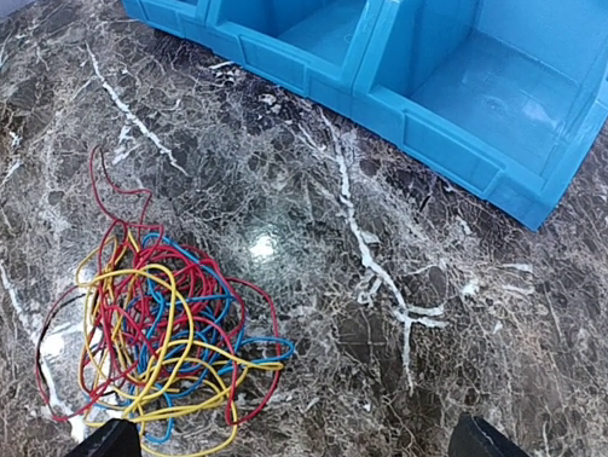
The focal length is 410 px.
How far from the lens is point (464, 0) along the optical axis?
316 millimetres

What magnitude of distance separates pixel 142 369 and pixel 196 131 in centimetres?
20.0

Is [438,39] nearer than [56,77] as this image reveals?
Yes

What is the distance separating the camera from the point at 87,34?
0.436 meters

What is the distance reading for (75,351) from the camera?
0.239m

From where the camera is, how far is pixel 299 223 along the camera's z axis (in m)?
0.281

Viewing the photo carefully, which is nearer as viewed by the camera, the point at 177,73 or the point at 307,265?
the point at 307,265

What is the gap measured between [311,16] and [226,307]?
1.053ft

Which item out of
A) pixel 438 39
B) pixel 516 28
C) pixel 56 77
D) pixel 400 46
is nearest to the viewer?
pixel 400 46

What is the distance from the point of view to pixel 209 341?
235mm

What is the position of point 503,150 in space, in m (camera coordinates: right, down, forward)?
(0.160, -0.063, 0.303)

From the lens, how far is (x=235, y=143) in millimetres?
320

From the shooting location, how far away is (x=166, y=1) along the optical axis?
0.344 meters

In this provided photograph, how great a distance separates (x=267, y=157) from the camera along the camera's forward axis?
0.311 metres

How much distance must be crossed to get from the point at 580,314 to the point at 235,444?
0.779ft

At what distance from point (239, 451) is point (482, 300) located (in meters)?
0.174

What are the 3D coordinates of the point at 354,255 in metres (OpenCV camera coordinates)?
(0.033, 0.018, 0.267)

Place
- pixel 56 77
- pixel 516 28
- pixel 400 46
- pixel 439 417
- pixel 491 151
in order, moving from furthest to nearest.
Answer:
pixel 56 77 > pixel 516 28 > pixel 400 46 > pixel 491 151 > pixel 439 417

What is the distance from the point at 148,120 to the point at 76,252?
134mm

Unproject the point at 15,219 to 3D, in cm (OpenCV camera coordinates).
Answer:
(-24.8, -0.9, 29.6)

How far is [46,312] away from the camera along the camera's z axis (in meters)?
0.253

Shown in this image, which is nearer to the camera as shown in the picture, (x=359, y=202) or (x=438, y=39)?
(x=359, y=202)

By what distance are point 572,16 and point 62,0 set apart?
2.245 feet
